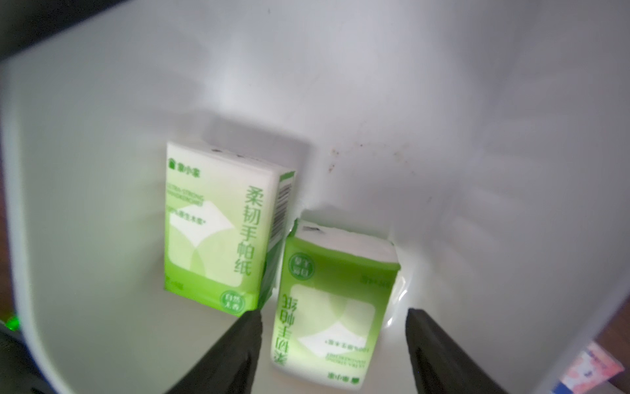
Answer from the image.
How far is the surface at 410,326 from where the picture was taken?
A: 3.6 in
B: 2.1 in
A
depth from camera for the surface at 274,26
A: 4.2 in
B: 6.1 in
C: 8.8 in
A
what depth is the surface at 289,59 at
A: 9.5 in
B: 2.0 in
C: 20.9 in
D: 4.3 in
D
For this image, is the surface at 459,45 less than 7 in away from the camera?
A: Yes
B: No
A
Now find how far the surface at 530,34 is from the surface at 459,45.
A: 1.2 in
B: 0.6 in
A
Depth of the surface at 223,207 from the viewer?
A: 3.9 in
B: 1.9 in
A
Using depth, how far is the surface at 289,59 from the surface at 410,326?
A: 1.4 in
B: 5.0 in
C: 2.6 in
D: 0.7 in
B
